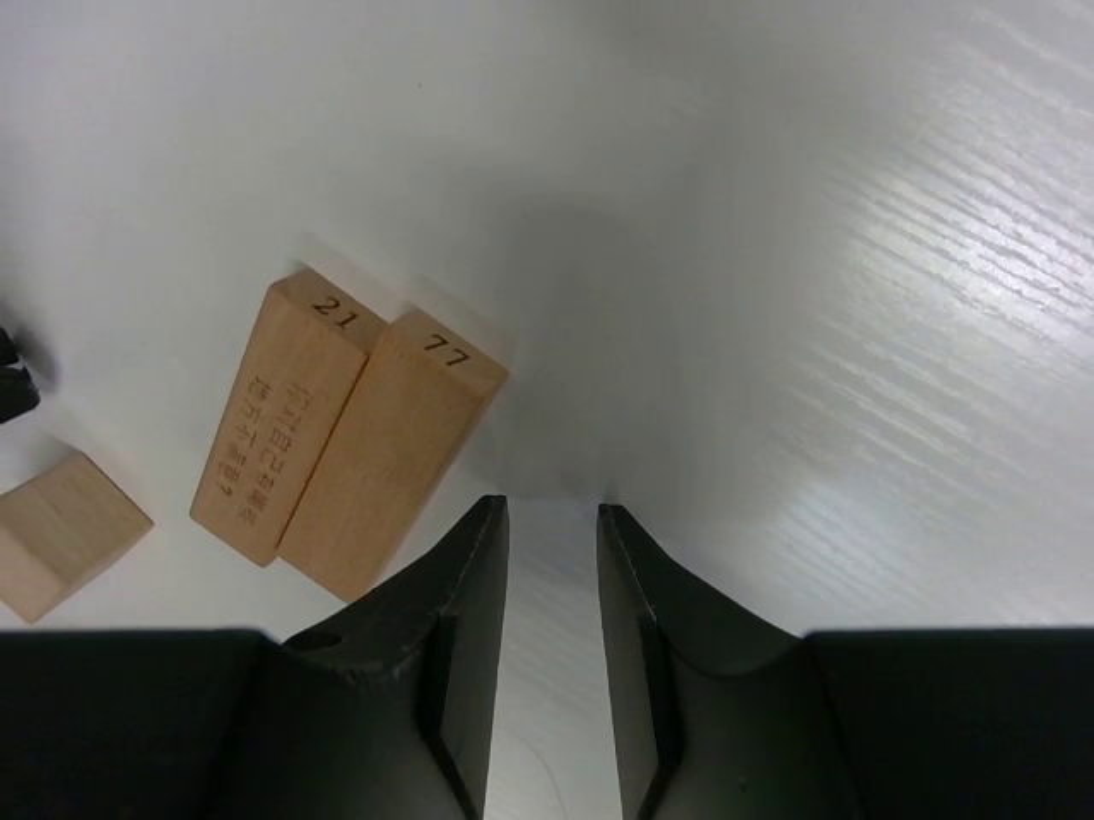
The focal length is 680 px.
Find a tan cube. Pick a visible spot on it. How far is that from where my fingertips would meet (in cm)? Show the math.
Where the fingertips would meet: pixel (546, 516), depth ≈ 14.9 cm
Tan cube: pixel (70, 521), depth ≈ 18.3 cm
Ahead = object depth - fingertip depth = 18.3 - 14.9 = 3.4 cm
Right of the fingertips ≈ -13.2 cm
Down from the fingertips ≈ 0.7 cm
Straight-line distance = sqrt(ahead^2 + right^2 + down^2) = sqrt(3.4^2 + (-13.2)^2 + 0.7^2) = 13.6 cm
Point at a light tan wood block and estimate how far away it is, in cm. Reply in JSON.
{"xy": [313, 337], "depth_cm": 13.6}
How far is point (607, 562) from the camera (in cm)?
12.1
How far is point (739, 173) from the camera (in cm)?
11.3
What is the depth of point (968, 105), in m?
0.10
